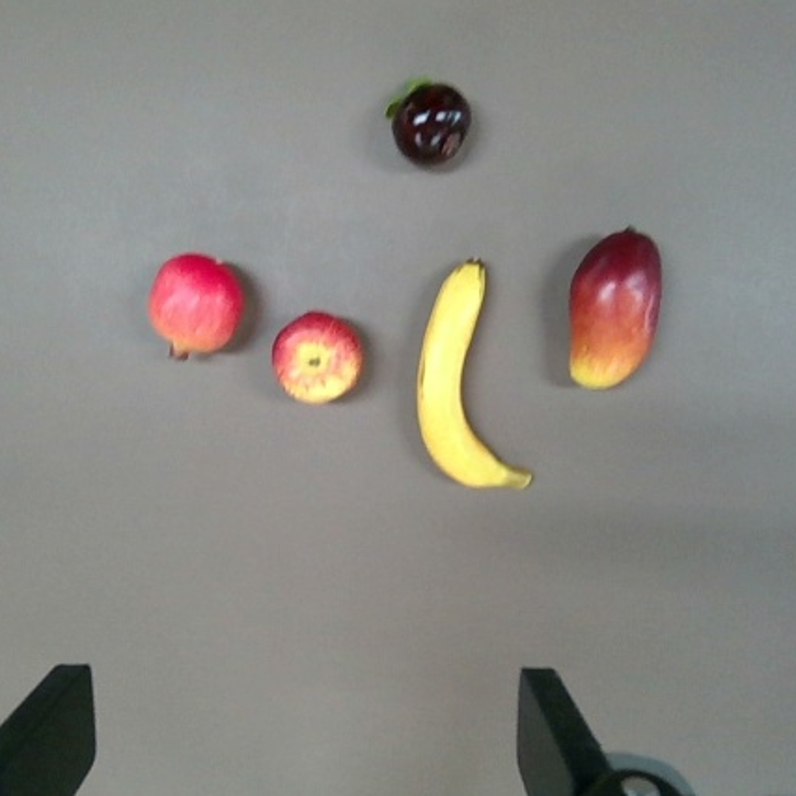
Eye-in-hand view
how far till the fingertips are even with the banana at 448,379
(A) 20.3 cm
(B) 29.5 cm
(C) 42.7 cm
C
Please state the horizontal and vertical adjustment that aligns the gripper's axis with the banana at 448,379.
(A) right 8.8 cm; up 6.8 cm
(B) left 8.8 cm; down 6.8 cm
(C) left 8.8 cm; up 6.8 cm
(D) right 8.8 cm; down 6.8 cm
A
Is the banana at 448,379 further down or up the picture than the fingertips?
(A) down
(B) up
B
